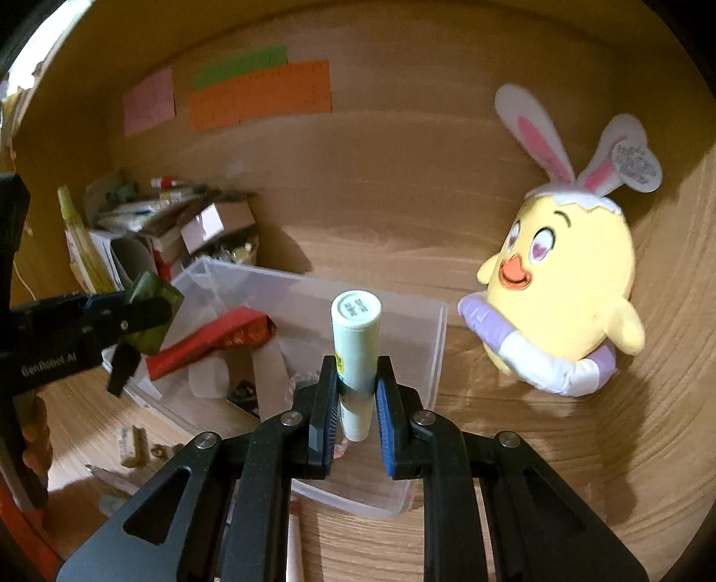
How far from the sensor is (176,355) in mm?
205

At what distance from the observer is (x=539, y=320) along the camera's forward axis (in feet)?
0.542

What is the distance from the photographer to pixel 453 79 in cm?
19.5

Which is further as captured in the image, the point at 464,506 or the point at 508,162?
the point at 508,162

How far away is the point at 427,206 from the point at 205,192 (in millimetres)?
308

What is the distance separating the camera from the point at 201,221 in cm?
29.0

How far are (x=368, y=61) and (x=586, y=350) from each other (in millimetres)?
324

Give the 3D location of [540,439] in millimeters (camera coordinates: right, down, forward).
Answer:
(165, 125, 176)

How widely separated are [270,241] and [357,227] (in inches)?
5.01

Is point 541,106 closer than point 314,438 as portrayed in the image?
No

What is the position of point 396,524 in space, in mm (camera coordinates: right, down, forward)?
(30, 158, 142)

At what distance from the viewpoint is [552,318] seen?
158mm

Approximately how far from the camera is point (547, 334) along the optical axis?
0.160 metres

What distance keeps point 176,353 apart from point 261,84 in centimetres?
30.4

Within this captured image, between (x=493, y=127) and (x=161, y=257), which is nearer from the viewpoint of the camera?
(x=493, y=127)

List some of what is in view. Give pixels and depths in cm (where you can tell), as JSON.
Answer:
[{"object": "pale green tube", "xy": [356, 340], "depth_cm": 8.8}, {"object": "red packet", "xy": [210, 340], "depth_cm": 22.2}, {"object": "bin", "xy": [430, 340]}]

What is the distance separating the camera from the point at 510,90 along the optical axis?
172 millimetres

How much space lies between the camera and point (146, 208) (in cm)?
25.6
